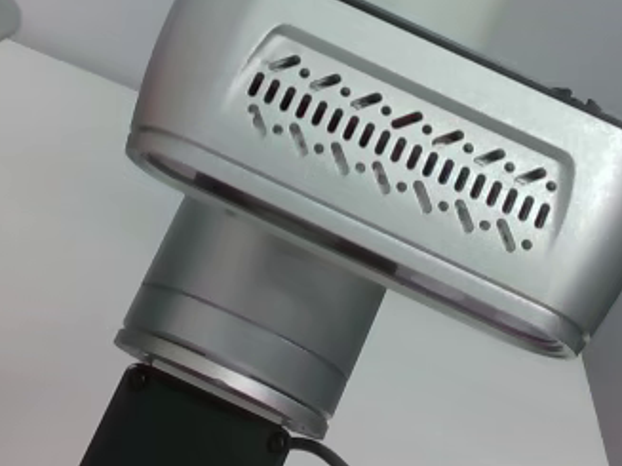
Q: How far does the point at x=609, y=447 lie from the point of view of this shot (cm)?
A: 95.5cm
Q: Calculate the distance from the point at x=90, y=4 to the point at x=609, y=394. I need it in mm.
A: 502mm
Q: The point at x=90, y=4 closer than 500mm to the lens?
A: No
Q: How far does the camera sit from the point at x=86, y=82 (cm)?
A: 83.9cm
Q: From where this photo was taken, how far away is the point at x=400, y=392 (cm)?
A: 60.7cm
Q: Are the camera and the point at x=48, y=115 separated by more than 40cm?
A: Yes
